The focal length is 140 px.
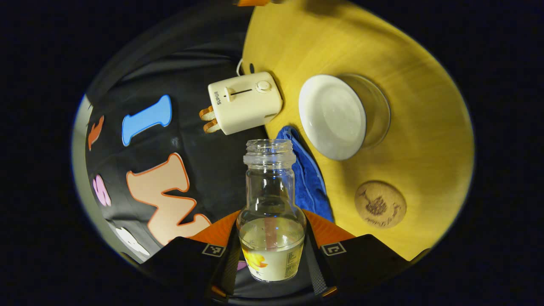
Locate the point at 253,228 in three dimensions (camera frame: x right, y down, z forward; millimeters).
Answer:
(-13, 63, 90)

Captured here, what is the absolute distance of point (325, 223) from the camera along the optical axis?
9.9 cm

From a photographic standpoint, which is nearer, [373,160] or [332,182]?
[373,160]

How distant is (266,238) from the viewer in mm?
84

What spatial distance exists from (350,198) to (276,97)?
0.25 metres

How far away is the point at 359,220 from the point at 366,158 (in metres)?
0.13

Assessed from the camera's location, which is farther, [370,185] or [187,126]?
[187,126]

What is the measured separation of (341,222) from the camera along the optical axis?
0.21m

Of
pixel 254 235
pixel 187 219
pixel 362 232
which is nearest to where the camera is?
pixel 254 235

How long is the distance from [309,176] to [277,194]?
17.0 cm

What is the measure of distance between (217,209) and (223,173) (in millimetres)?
142

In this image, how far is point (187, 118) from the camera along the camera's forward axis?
40.6 centimetres

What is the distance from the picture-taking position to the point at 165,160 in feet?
1.20

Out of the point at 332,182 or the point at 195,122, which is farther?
the point at 195,122

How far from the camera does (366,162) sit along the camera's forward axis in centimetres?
13.2

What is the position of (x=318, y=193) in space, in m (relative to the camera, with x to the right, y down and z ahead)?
(0.092, 0.084, 0.244)

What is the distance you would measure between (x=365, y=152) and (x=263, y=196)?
0.410ft

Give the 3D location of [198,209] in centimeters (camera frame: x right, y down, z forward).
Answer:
(-24.7, 20.7, 37.9)

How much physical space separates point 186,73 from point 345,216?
66.8 cm

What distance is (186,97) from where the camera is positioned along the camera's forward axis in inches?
15.18

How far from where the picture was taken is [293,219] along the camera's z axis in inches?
3.75

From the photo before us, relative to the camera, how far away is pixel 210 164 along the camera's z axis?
16.24 inches

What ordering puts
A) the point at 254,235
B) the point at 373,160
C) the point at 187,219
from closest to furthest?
the point at 254,235
the point at 373,160
the point at 187,219
